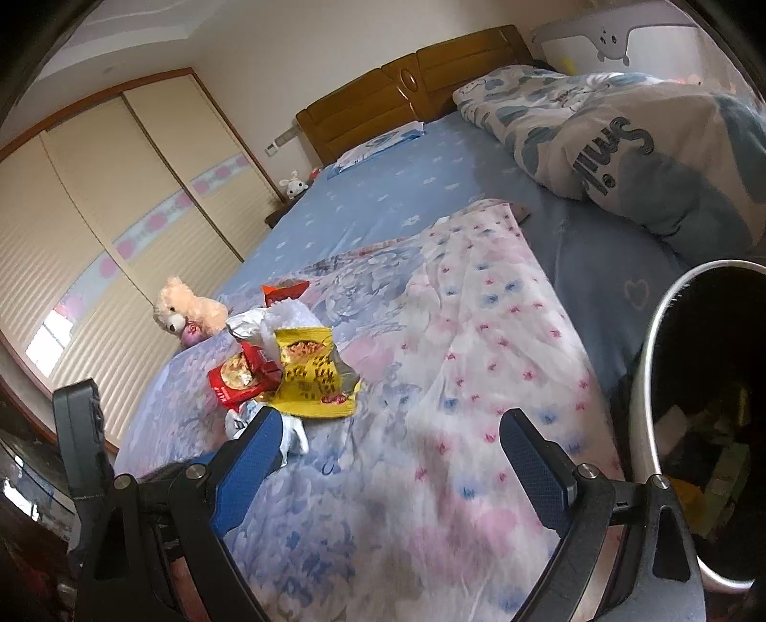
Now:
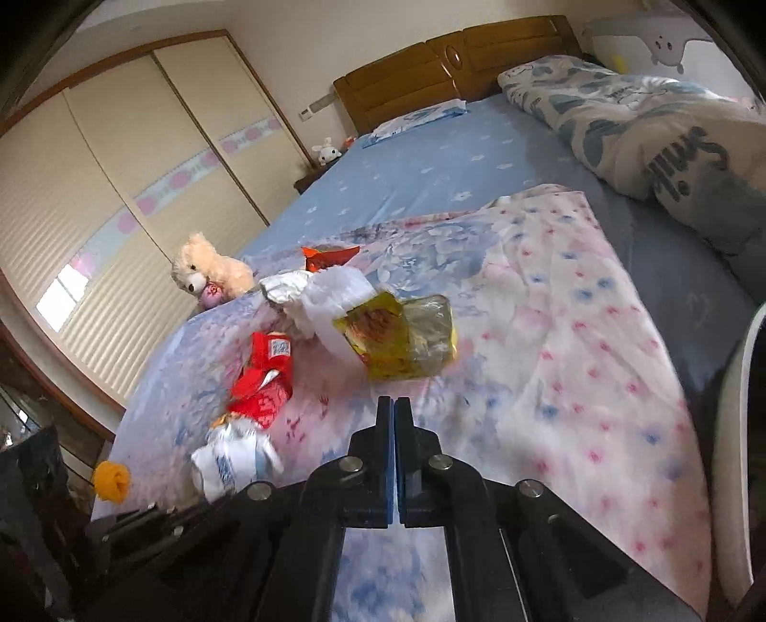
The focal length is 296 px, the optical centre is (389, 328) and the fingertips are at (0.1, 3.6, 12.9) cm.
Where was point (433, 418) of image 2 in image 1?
[360, 417]
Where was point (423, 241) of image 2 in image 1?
[363, 270]
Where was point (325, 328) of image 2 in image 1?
[274, 354]
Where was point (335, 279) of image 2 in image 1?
[283, 313]
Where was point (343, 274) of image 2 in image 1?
[289, 308]
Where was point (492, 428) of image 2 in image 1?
[402, 420]
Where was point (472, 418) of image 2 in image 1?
[387, 414]
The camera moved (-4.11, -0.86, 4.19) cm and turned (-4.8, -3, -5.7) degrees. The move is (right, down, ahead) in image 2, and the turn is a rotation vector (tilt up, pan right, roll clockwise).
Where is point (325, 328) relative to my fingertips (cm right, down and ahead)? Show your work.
In image 1: (274, 354)
Lens distortion: too large to triangulate
Depth by eye ~ 19.9 cm
Right of the camera = (x - centre x) * depth / focal length = (325 - 389) * 19.9 / 296 = -4.3 cm
Down from the camera = (y - centre y) * depth / focal length = (328 - 328) * 19.9 / 296 = 0.0 cm
Offset = (right, down, depth) - fingertips = (-4.3, 0.0, 19.9) - (0.1, 3.6, 12.9) = (-4.4, -3.6, 7.0) cm
Between the fingers? no
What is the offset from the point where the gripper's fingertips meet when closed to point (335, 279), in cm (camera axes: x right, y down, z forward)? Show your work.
In image 1: (283, 313)
Lens distortion: too large to triangulate
Depth by eye ~ 20.9 cm
Right of the camera = (x - centre x) * depth / focal length = (335 - 389) * 20.9 / 296 = -3.8 cm
Down from the camera = (y - centre y) * depth / focal length = (279 - 328) * 20.9 / 296 = -3.5 cm
Offset = (right, down, depth) - fingertips = (-3.8, -3.5, 20.9) - (0.1, 3.6, 12.9) = (-3.9, -7.1, 8.0) cm
Between the fingers? no
